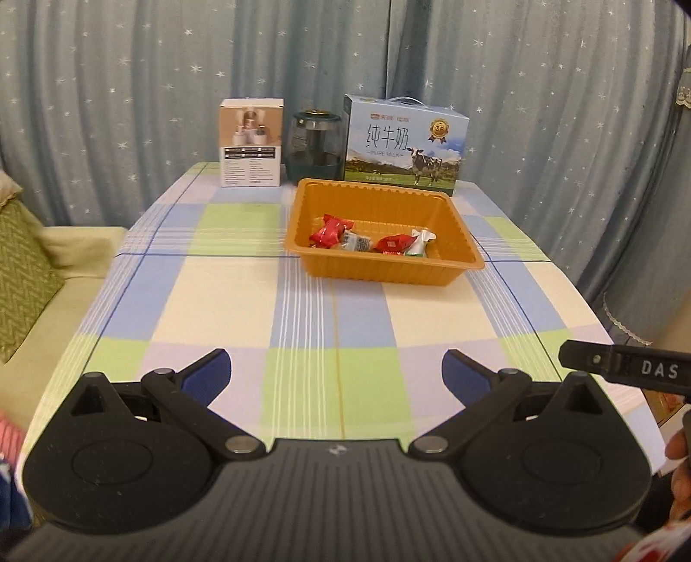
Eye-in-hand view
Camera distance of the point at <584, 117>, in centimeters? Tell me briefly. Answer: Measured from the camera, the point at <584, 117> is 80.4 centimeters away.
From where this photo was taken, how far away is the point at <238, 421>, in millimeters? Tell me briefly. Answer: The estimated depth of the point at <238, 421> from the camera is 276 millimeters.
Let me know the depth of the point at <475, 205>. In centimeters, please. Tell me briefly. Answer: The point at <475, 205> appears at a camera distance of 72.7 centimeters.
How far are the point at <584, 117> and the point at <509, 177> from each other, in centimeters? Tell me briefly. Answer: Measured point to point, the point at <584, 117> and the point at <509, 177> are 42.9 centimeters apart.
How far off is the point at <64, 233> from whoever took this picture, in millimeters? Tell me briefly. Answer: The camera is separated from the point at <64, 233> by 782 millimeters.
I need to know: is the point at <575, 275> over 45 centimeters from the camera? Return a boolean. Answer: true
